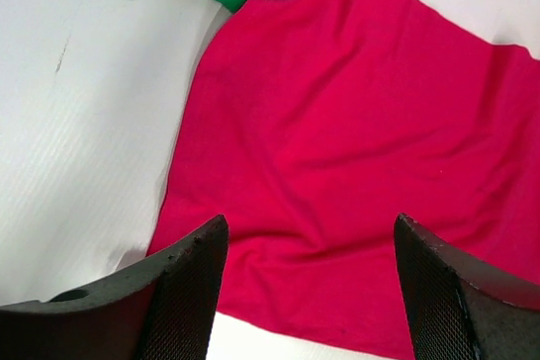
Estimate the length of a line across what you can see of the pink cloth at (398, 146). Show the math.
Physical size: about 40.3 cm
Endpoints: (353, 349), (430, 9)
Size in the image = sqrt((430 - 353)^2 + (349 - 9)^2) = 349 px
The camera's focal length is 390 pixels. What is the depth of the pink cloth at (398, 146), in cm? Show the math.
Distance from the camera = focal length * physical size / size in the image = 390 * 40.3 / 349 = 45.0 cm
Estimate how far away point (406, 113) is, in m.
0.44
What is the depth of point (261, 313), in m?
0.40
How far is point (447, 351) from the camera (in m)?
0.09
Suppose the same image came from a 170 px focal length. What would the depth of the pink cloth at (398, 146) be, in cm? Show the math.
Distance from the camera = focal length * physical size / size in the image = 170 * 40.3 / 349 = 19.6 cm
